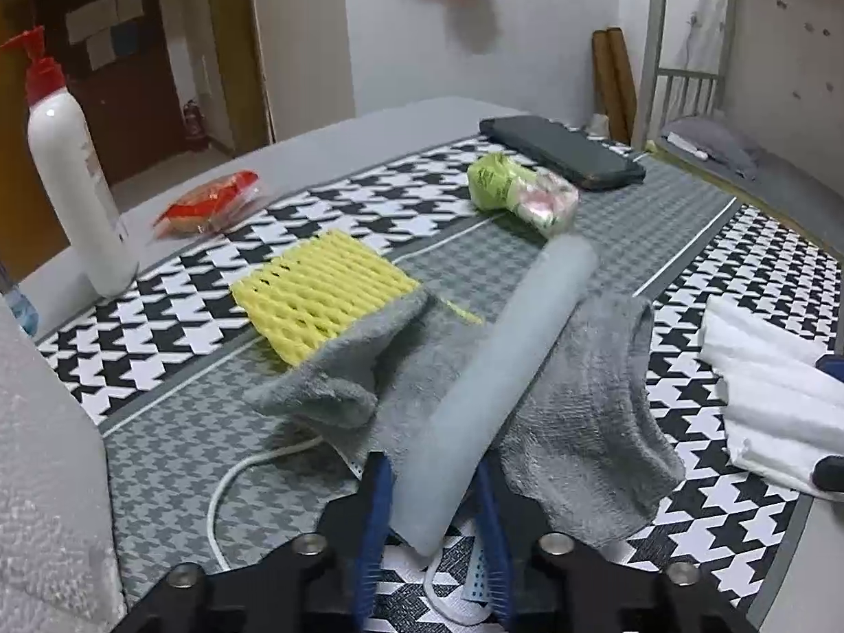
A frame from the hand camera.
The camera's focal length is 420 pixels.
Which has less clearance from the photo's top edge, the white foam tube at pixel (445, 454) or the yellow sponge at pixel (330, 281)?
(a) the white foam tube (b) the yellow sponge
(b) the yellow sponge
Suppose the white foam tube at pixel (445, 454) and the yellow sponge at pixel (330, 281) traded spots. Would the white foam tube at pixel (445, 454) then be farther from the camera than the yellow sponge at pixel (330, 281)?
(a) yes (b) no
(a) yes
